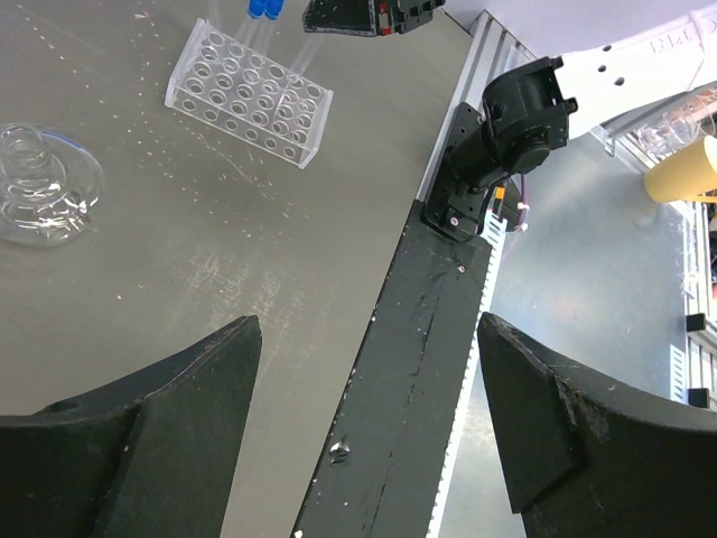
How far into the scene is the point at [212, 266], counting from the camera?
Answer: about 14.0 in
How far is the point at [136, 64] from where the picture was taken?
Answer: about 14.6 in
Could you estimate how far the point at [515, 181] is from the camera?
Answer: about 23.1 in
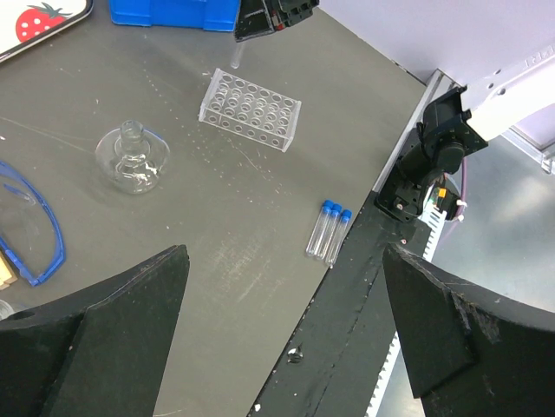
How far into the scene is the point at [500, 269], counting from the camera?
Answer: about 21.4 in
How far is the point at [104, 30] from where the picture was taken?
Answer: about 19.3 in
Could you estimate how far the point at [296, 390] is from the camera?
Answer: about 14.5 in
